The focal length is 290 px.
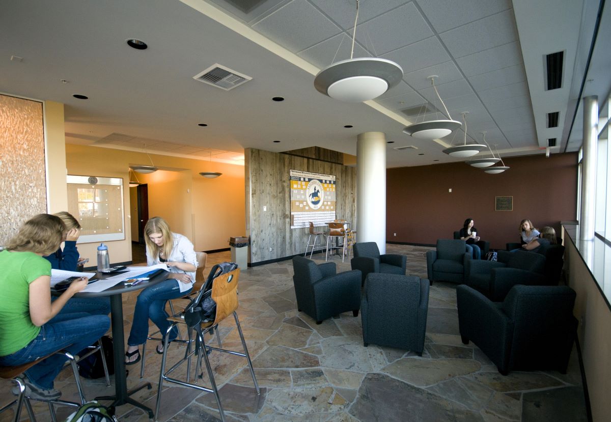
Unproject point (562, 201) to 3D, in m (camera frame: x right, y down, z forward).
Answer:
(7.77, -0.28, 8.69)

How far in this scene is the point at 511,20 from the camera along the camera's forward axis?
269 cm

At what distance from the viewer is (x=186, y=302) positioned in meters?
4.59

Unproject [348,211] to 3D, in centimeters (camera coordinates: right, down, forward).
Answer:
(162, 1, 1094)

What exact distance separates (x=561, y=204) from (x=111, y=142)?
41.7 ft

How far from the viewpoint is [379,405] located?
7.11 feet

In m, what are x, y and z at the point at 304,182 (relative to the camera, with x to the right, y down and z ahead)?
(-0.04, -0.88, 8.94)

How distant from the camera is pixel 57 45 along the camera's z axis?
2.67 metres

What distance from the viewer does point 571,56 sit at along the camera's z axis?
3.13m

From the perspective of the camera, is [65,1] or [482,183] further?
[482,183]

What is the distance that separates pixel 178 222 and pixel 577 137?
11258 millimetres

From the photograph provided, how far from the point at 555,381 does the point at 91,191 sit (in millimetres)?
9077

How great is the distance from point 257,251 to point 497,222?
8.05 m

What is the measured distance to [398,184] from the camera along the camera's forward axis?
11.7 meters

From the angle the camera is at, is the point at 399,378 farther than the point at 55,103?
No

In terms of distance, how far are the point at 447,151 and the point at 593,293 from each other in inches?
147

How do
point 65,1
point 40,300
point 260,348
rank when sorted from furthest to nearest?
point 260,348
point 65,1
point 40,300

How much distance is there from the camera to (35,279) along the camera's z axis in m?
1.58

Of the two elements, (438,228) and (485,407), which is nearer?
(485,407)

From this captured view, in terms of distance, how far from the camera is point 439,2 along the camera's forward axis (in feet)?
7.97

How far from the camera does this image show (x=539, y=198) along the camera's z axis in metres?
8.97

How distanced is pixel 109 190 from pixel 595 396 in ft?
30.0

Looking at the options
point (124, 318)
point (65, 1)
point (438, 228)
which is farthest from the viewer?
point (438, 228)
